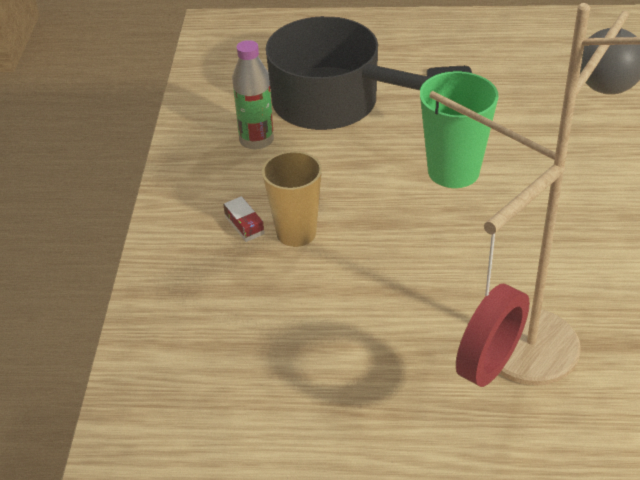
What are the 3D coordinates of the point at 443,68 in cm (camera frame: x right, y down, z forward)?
(19.8, -27.4, 164.8)

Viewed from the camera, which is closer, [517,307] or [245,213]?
[517,307]

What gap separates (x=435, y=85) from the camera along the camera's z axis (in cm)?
115.4

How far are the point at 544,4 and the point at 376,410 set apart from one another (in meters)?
2.660

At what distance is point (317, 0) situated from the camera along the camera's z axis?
3.609m

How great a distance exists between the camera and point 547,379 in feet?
3.875

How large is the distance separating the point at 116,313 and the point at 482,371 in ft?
1.637

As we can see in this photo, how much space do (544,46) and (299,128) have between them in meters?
0.449

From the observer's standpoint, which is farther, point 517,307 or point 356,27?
point 356,27

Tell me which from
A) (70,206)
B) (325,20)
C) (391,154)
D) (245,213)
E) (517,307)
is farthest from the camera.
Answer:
(70,206)

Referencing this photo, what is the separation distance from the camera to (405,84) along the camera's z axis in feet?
4.809

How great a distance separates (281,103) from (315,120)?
0.060m

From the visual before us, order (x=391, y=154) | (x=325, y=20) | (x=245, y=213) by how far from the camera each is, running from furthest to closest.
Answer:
(x=325, y=20)
(x=391, y=154)
(x=245, y=213)

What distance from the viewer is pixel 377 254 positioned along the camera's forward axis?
4.451 ft

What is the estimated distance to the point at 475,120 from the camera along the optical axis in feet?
3.610

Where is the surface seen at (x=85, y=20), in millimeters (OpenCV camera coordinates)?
(-812, -760, 3570)

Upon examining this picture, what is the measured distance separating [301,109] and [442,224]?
29.7cm

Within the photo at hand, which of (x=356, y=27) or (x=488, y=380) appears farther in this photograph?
(x=356, y=27)

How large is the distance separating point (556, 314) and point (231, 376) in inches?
15.94

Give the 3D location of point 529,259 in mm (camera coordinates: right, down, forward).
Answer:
(272, 25, 1339)

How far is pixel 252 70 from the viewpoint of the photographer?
1443 mm

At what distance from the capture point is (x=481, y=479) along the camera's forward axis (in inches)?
43.34

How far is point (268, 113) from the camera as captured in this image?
4.916 feet
